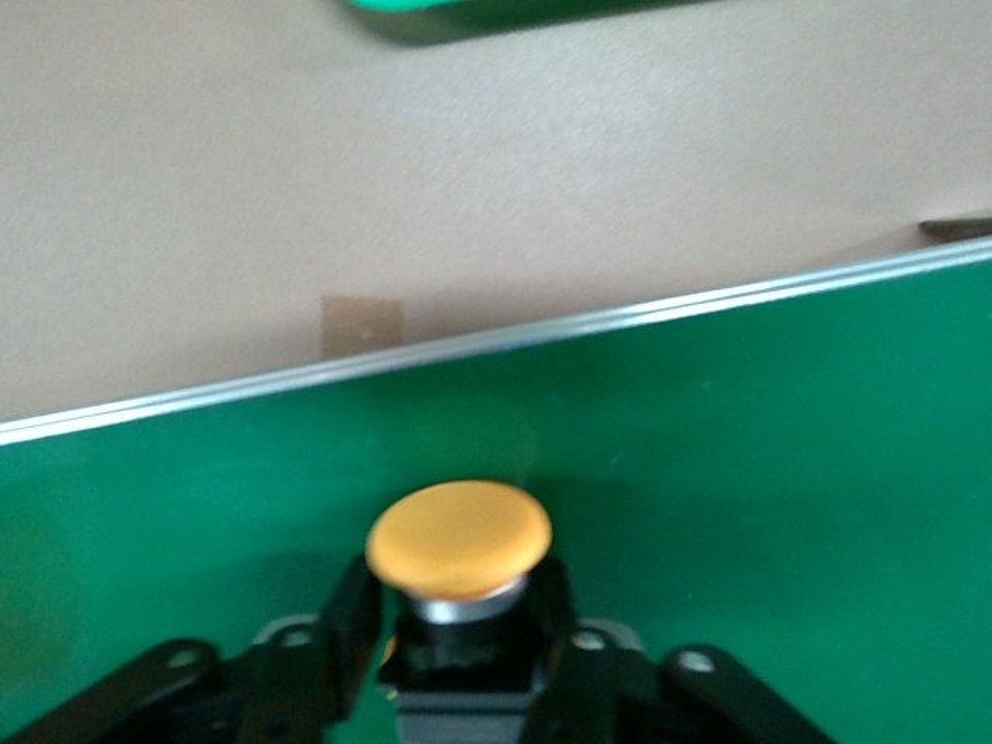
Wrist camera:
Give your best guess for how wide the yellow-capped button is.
about 40 millimetres
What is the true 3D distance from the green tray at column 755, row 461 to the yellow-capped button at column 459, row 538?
about 72 millimetres
